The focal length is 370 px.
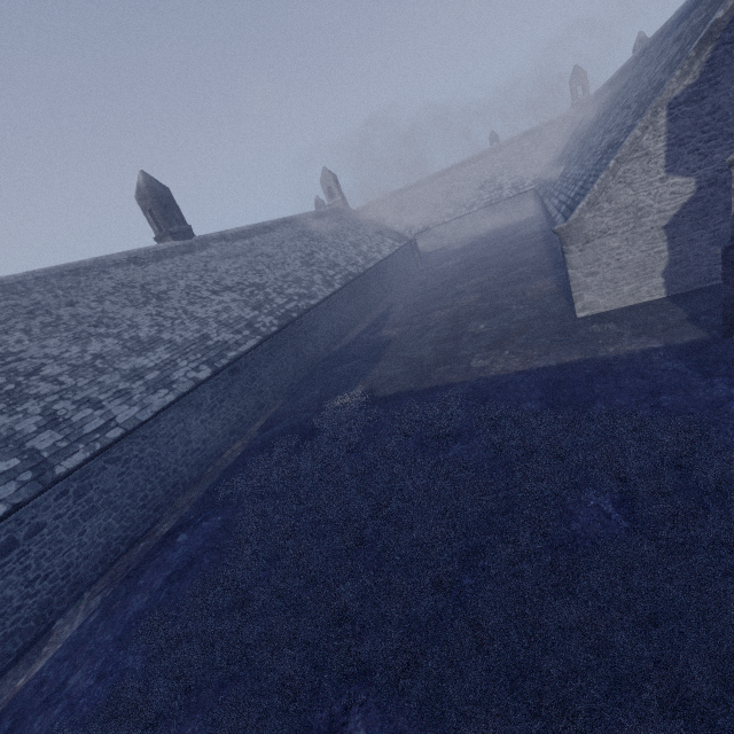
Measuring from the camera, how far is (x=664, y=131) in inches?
409

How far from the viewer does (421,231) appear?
48.3 m

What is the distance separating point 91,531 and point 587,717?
1157 cm

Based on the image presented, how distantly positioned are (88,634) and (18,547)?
2737 mm

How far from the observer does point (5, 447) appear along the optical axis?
31.3ft

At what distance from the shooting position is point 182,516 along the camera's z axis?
36.3ft

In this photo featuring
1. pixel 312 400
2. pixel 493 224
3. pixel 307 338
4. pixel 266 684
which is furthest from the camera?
pixel 493 224

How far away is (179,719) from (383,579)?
3698mm

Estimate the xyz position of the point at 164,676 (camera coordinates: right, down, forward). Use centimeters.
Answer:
(-337, 514, 610)

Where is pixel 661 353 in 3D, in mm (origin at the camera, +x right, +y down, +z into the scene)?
(7540, -338, 9406)

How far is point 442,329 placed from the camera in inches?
699

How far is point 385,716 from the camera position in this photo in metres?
4.69

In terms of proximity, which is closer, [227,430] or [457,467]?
[457,467]

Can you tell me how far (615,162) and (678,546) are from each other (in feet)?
36.2

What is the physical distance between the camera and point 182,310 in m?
16.6

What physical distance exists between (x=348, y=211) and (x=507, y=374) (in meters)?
34.2

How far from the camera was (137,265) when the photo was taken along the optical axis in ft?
61.1

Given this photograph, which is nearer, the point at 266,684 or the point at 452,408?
the point at 266,684

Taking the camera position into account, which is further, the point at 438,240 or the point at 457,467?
the point at 438,240

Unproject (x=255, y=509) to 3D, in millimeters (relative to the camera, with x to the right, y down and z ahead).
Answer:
(-2792, 3565, 9164)

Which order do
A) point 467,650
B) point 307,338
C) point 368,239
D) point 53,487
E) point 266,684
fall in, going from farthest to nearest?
1. point 368,239
2. point 307,338
3. point 53,487
4. point 266,684
5. point 467,650

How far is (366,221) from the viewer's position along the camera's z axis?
39562 millimetres

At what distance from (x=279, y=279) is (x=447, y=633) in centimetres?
2068
